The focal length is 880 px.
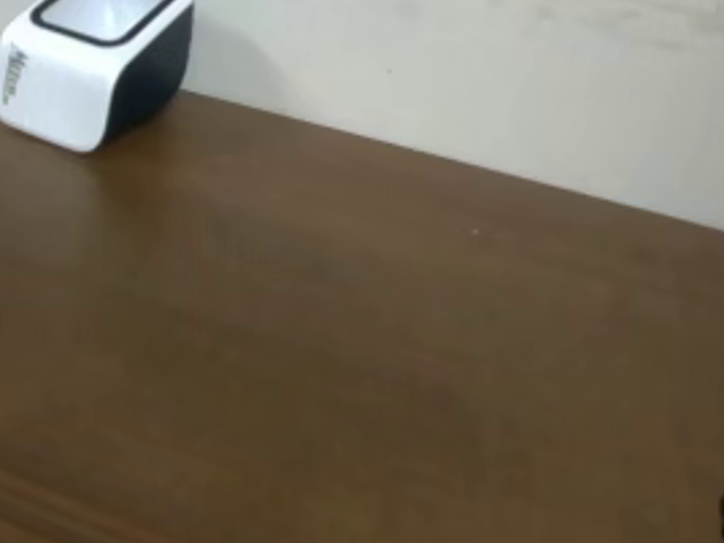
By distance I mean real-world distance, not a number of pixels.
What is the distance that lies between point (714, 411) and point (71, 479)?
0.997ft

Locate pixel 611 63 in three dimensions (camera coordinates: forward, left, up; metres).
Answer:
(0.589, -0.164, 0.138)

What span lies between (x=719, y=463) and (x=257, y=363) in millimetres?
211

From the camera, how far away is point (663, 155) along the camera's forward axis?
0.616 meters

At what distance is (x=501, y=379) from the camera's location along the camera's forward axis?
1.414 ft

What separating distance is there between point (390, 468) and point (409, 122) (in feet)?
1.085

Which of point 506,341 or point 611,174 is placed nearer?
point 506,341

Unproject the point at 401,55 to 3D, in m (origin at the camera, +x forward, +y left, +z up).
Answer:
(0.611, -0.027, 0.152)

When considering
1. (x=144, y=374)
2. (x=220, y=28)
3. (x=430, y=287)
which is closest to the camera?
(x=144, y=374)

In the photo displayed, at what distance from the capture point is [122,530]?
0.306m

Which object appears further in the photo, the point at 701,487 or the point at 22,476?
the point at 701,487

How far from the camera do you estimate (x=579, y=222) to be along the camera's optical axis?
23.40 inches

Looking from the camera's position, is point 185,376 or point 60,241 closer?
point 185,376

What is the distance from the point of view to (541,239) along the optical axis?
564mm

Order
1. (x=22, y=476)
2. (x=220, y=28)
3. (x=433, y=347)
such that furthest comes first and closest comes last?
(x=220, y=28) → (x=433, y=347) → (x=22, y=476)

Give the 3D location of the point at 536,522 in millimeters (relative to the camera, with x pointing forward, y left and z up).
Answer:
(358, -67, -97)

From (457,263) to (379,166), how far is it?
0.391 ft

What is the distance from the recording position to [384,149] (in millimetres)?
628

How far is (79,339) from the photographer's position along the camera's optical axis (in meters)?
0.386

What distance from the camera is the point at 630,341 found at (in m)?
0.485

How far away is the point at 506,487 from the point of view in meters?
0.370

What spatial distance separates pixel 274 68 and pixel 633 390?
13.33 inches

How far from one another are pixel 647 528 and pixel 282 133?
1.177 feet
